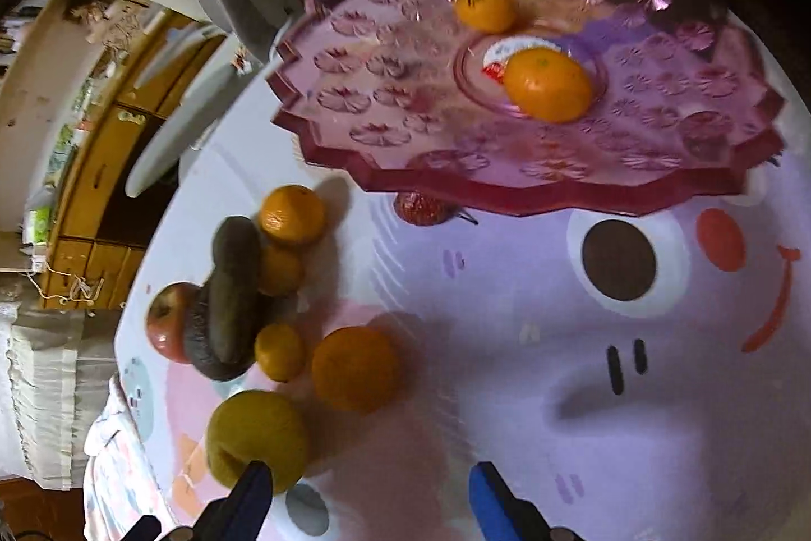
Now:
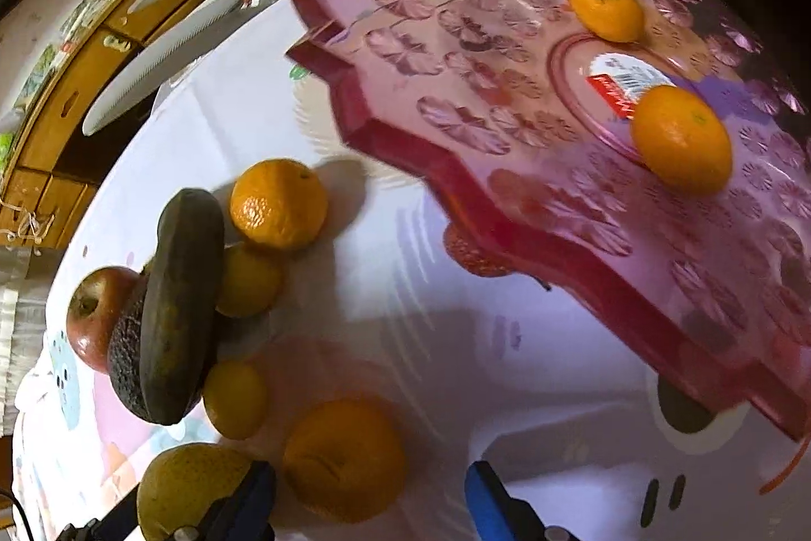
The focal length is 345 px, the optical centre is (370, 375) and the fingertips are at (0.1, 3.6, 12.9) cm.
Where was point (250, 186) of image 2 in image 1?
[270, 206]
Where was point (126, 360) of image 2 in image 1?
[199, 338]
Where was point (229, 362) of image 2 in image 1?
[272, 324]
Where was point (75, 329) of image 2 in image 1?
[154, 330]
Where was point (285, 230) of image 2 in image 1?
[298, 230]
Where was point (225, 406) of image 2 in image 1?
[271, 354]
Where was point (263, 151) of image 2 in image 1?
[275, 182]
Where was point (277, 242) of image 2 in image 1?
[295, 238]
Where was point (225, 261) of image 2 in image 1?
[262, 259]
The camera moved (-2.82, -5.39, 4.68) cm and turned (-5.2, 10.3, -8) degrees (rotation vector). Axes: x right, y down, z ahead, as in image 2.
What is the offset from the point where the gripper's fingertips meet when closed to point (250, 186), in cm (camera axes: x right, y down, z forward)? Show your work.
In image 1: (270, 206)
Lens distortion: too large to triangulate
Depth ≈ 11.0 cm
Right of the camera ≈ -4.5 cm
Down from the camera ≈ -7.1 cm
Offset = (right, down, depth) - fingertips = (-4.5, -7.1, 11.0) - (0.1, 3.6, 12.9) = (-4.6, -10.7, -1.9) cm
Would closing now pinch that exact spot? no
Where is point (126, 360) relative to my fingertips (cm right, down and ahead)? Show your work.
In image 1: (199, 338)
Lens distortion: too large to triangulate
Depth ≈ 11.9 cm
Right of the camera ≈ -10.3 cm
Down from the camera ≈ -0.6 cm
Offset = (right, down, depth) - fingertips = (-10.3, -0.6, 11.9) - (0.1, 3.6, 12.9) = (-10.4, -4.2, -1.0) cm
Would closing now pinch that exact spot? no
